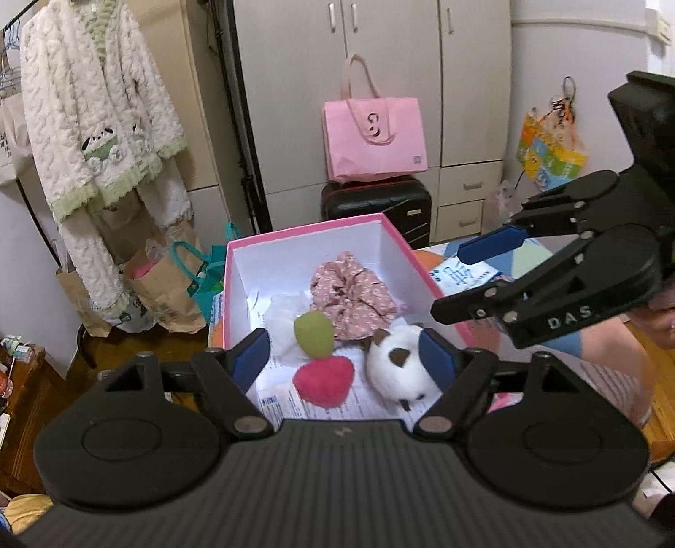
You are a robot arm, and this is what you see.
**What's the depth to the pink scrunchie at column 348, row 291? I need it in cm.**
About 35.4 cm

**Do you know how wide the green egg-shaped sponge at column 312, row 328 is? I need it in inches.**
About 1.5 in

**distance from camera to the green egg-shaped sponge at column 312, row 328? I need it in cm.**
About 31.6 cm

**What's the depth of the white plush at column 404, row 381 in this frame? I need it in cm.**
About 24.8 cm

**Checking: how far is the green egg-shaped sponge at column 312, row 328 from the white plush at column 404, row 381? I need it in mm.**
About 112 mm

